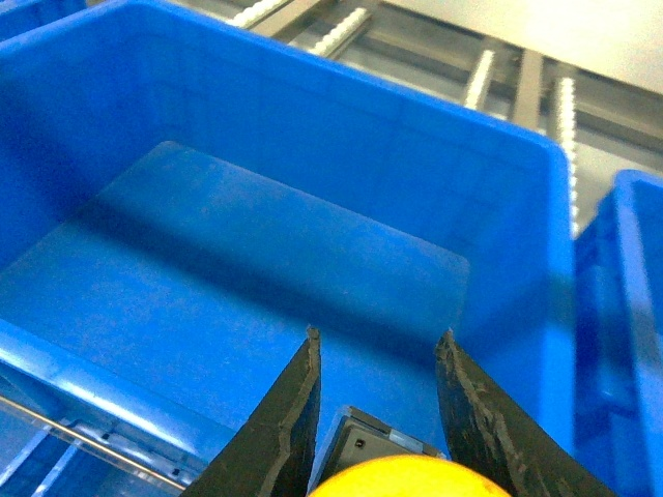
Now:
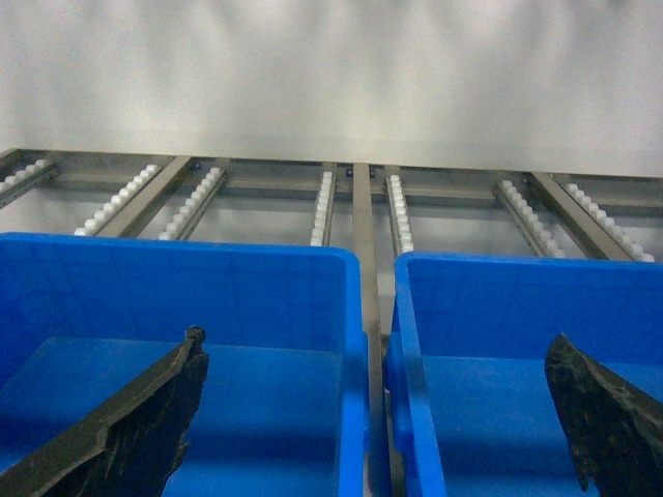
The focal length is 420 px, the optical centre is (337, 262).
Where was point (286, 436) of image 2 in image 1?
[397, 331]
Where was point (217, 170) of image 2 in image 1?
[363, 11]
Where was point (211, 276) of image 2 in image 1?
[369, 124]
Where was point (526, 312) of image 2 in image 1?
out of view
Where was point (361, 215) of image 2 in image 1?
[524, 114]
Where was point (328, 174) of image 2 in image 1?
[490, 53]
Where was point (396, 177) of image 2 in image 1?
[570, 81]
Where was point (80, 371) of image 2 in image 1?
[192, 186]
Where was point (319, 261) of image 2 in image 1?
[513, 145]
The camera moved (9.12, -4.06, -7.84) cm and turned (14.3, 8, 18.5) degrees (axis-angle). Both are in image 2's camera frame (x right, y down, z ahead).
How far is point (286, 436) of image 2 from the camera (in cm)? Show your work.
Match in image 1: (397, 331)
Lens distortion: small
Corrected for the turn = (397, 331) rotated by (-14.3, -8, -18.5) degrees = (378, 427)
Shift in x = 378 - 286 = 92 px
Pixels from centre = 378 - 337 = 41 px
Depth = (focal length * move right - pixels from centre * move ahead) / shift = (420 * 9.12 - 41 * (-7.84)) / 92 = (3830.4 - (-321.44)) / 92 = 4151.84 / 92 = 45.1 cm
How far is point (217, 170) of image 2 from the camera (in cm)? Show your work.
Match in image 1: (363, 11)
Lens distortion: small
Corrected for the turn = (363, 11) rotated by (-14.3, -8, -18.5) degrees = (247, 147)
Shift in x = 247 - 217 = 30 px
Pixels from centre = 247 - 337 = -90 px
Depth = (focal length * move right - pixels from centre * move ahead) / shift = (420 * 9.12 - (-90) * (-7.84)) / 30 = (3830.4 - 705.6) / 30 = 3124.8 / 30 = 104.2 cm
